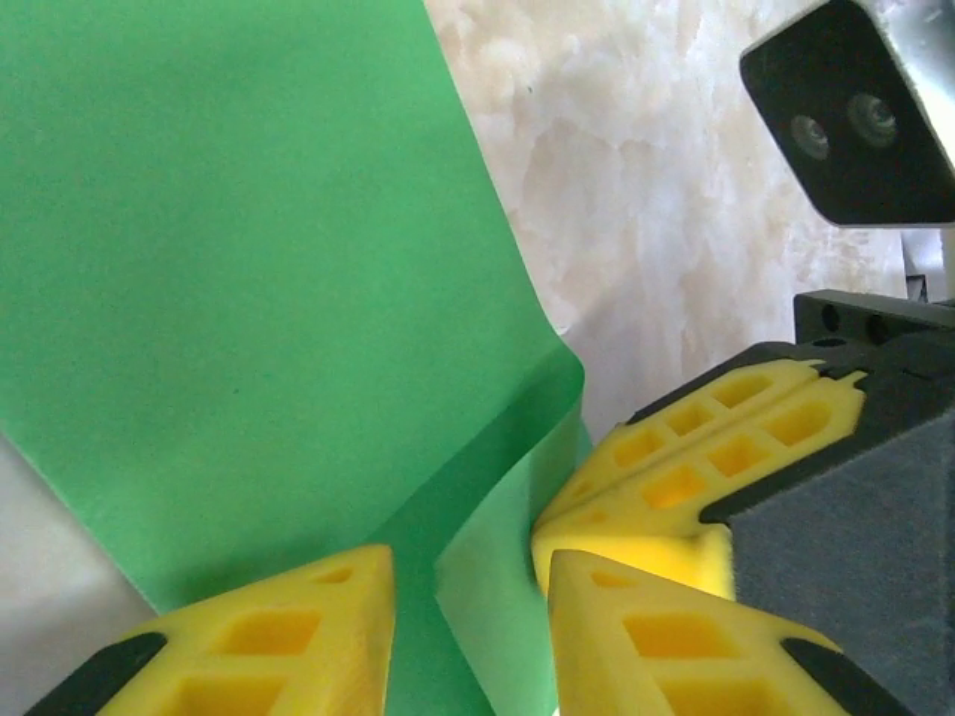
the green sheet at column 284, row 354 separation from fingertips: 0.047 meters
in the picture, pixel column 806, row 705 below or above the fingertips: below
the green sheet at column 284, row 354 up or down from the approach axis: up
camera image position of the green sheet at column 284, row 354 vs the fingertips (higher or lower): higher
